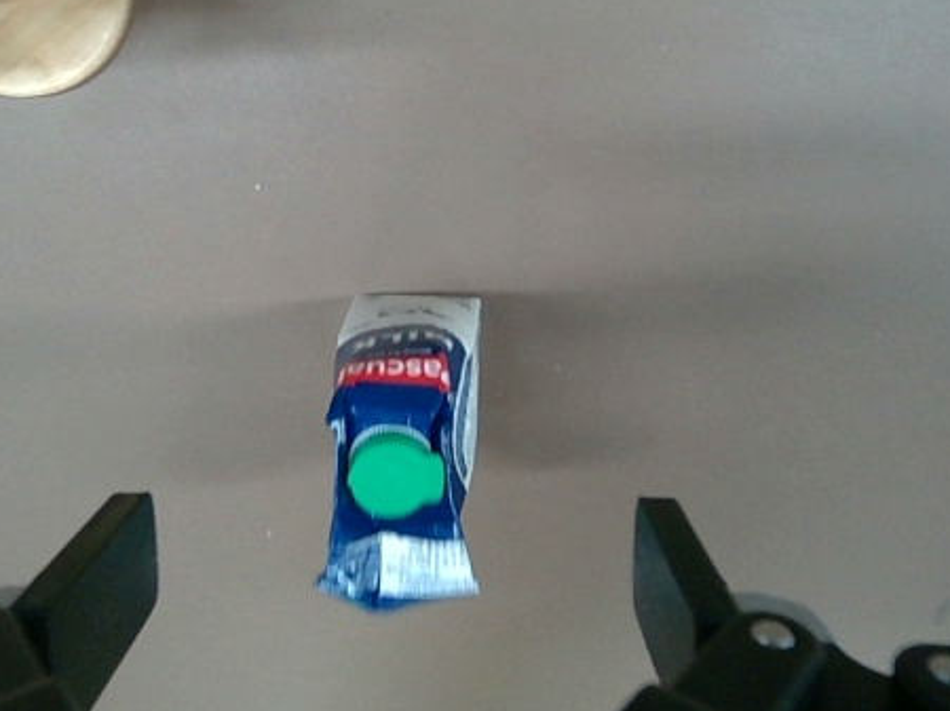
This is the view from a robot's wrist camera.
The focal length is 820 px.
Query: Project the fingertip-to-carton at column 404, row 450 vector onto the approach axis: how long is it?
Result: Looks like 5.4 in.
